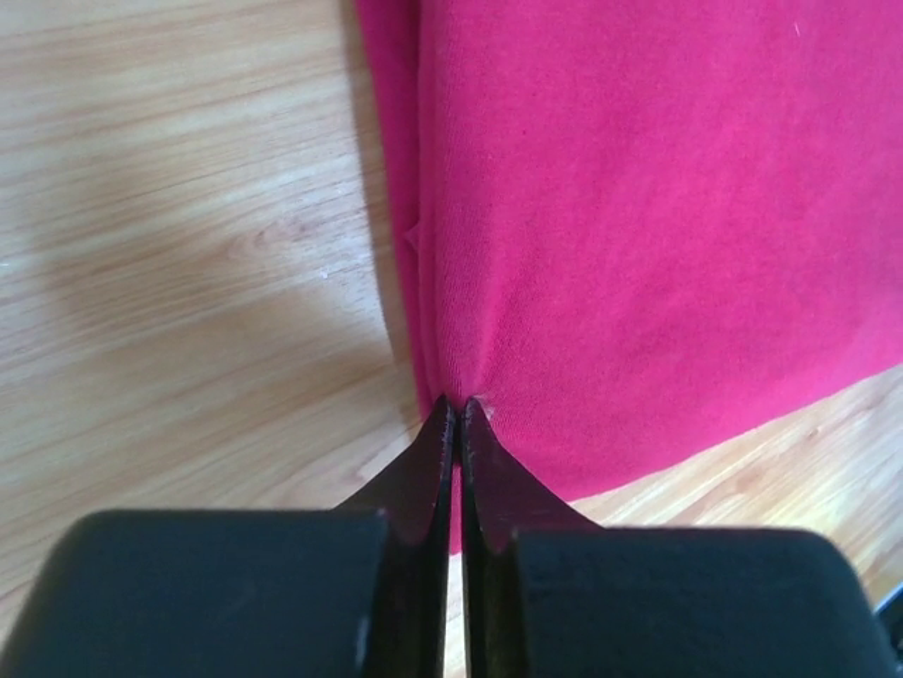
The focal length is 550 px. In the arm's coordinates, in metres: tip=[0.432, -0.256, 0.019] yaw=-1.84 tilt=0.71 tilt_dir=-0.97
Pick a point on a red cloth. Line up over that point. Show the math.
Red cloth: pixel (646, 197)
Spot straight below the gripper: (444, 408)
Error right in the picture ≈ 0.058 m
Error up in the picture ≈ 0.056 m
Picture right, in the arm's axes = (cos(yaw), sin(yaw)) = (cos(-1.84), sin(-1.84)) = (-0.266, -0.964)
Picture up, in the arm's axes = (-sin(yaw), cos(yaw)) = (0.964, -0.266)
Move = error right × picture right + error up × picture up = 0.058 × (-0.266, -0.964) + 0.056 × (0.964, -0.266) = (0.039, -0.071) m
New position = tip + move = (0.432, -0.256) + (0.039, -0.071) = (0.471, -0.327) m
Length of the move = √(0.039² + (-0.071)²) = 0.081 m
Lined up before the move (within 0.02 m)? 0.081 ≥ 0.02, so no
